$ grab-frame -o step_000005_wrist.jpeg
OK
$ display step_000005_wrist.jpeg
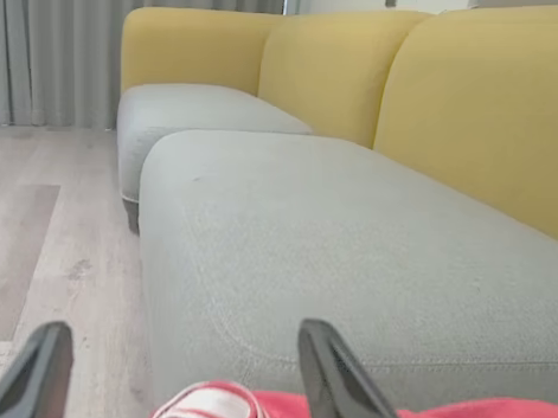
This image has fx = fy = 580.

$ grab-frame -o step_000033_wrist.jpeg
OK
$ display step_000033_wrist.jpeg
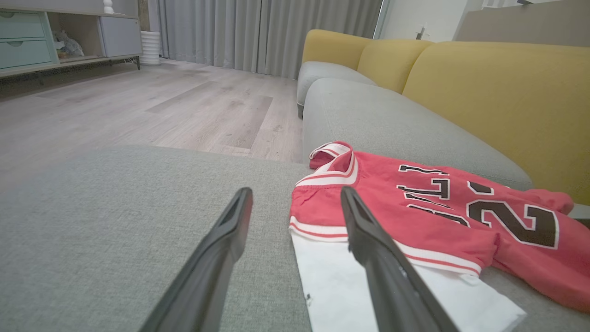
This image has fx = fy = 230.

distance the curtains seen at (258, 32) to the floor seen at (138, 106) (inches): 90.5
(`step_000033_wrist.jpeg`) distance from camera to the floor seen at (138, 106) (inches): 56.4
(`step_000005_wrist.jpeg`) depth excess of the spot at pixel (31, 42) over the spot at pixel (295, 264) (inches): 101.9
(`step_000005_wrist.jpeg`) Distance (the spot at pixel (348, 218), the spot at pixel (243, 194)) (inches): 6.9
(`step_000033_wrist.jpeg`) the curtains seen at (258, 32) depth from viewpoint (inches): 120.9
